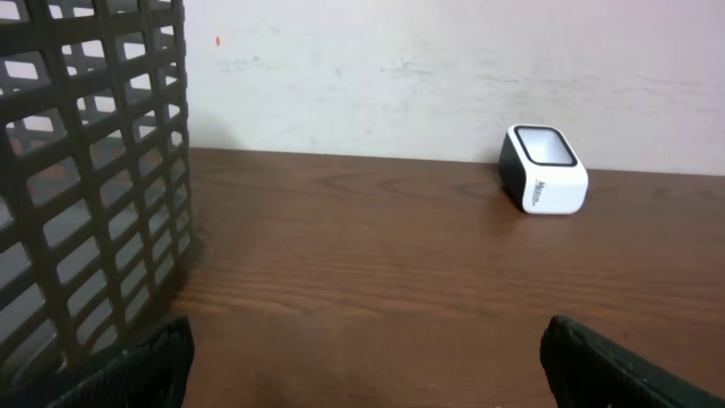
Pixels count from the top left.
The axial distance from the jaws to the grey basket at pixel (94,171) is 9.7 cm.
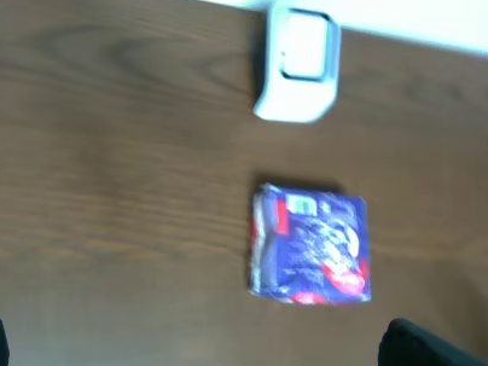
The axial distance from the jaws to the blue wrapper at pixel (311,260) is 28.1 cm.
